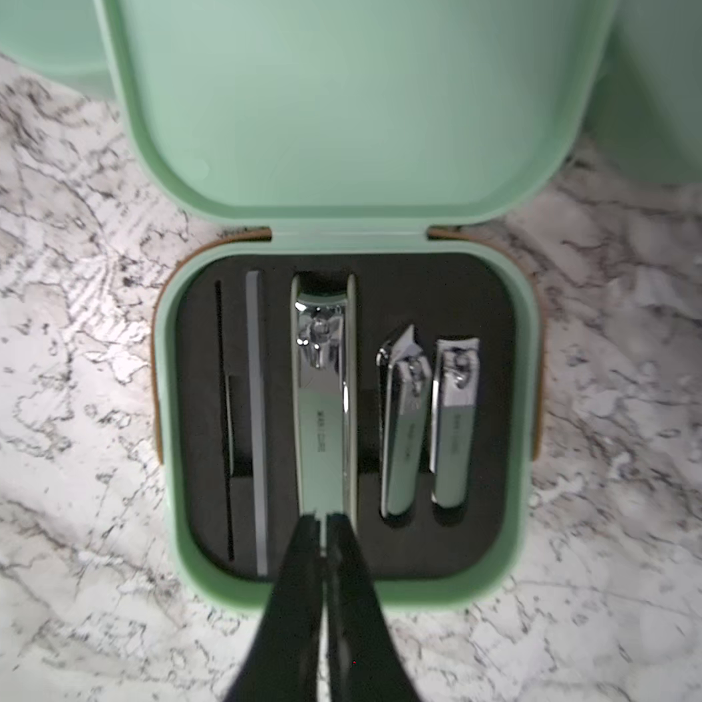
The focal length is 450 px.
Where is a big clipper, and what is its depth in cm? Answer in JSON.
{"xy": [321, 401], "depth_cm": 13.4}
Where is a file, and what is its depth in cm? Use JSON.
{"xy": [256, 421], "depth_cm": 13.6}
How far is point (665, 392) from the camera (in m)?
0.15
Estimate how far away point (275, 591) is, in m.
0.07
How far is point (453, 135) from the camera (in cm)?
10.5
